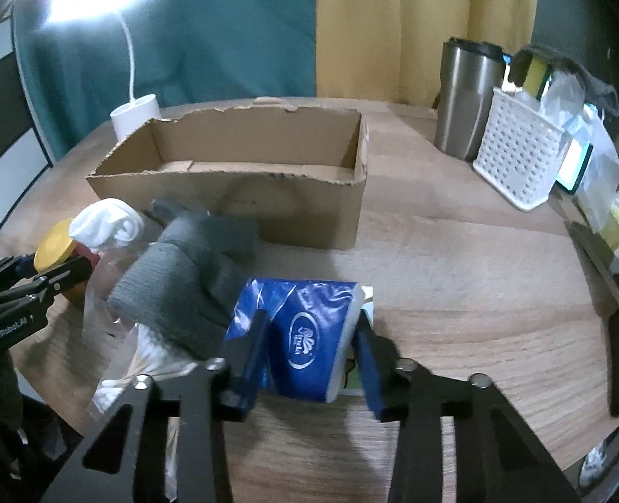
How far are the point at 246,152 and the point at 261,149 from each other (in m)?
0.018

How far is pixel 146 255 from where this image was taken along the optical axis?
133 mm

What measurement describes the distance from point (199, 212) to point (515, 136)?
32.4 cm

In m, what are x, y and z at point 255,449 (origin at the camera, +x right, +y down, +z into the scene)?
(-0.030, 0.111, 0.109)

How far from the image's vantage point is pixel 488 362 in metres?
0.132

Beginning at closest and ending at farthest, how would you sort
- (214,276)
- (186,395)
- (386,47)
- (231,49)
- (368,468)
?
(186,395)
(368,468)
(214,276)
(386,47)
(231,49)

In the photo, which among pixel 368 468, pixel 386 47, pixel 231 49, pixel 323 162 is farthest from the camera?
pixel 231 49

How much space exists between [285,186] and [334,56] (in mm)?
390

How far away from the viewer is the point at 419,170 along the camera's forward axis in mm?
270

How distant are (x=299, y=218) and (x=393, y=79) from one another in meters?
0.410

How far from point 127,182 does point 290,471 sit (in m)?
0.236

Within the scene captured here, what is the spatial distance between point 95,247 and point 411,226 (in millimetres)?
251

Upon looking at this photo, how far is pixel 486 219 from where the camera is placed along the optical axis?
0.217m

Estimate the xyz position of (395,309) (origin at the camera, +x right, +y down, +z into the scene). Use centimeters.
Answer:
(5.8, 3.9, 16.4)

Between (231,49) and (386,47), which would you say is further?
(231,49)

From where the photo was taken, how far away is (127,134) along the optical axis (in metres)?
0.331

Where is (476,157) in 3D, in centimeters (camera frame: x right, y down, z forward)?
(22.4, -12.6, 27.6)

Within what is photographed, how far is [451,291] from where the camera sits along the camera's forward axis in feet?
0.557

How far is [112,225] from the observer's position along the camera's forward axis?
130 mm

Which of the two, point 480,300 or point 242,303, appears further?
point 480,300

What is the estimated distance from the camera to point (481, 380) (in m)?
0.063

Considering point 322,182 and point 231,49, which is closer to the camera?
point 322,182

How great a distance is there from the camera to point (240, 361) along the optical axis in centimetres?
8.1
